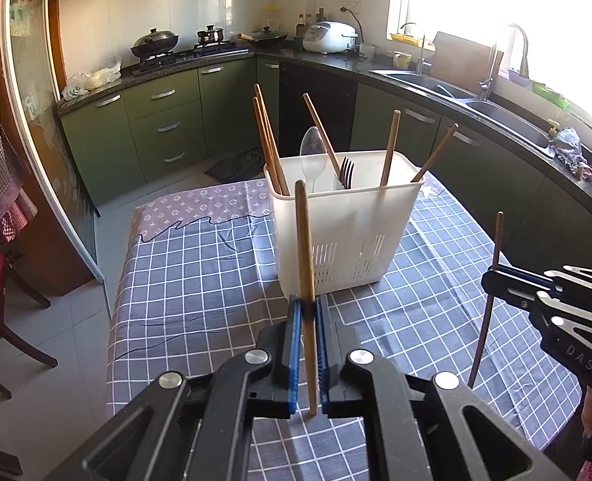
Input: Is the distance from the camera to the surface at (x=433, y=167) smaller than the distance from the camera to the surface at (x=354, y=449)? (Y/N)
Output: N
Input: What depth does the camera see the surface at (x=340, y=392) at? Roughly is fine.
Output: ~7 cm
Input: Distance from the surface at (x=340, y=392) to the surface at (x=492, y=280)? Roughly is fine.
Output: ~15 cm
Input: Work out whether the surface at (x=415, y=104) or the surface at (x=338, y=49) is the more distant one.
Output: The surface at (x=338, y=49)
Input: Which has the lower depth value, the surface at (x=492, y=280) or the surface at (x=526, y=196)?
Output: The surface at (x=492, y=280)
